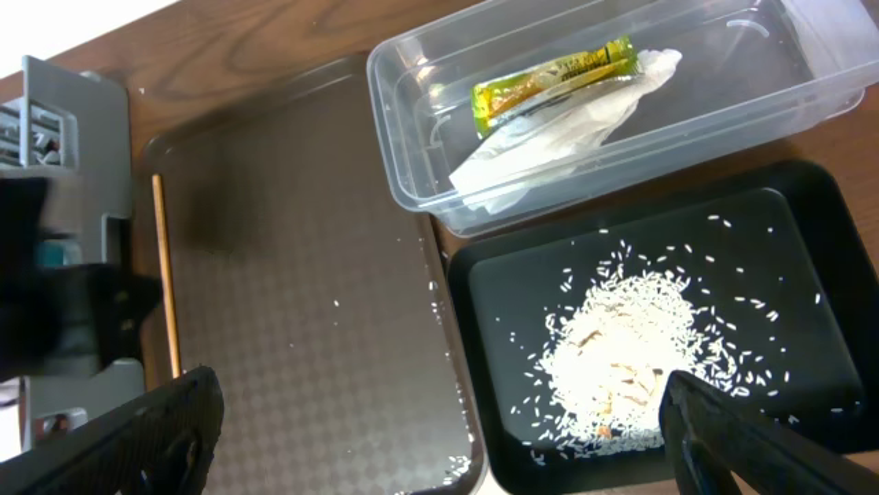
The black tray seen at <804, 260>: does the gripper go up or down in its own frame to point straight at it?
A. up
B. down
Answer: B. down
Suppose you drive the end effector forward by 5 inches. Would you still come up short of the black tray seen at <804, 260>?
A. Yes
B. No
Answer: A. Yes
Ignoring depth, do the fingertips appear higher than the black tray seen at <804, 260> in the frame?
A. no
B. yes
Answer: A. no
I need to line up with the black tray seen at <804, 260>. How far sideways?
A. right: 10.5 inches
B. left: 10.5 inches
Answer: A. right: 10.5 inches
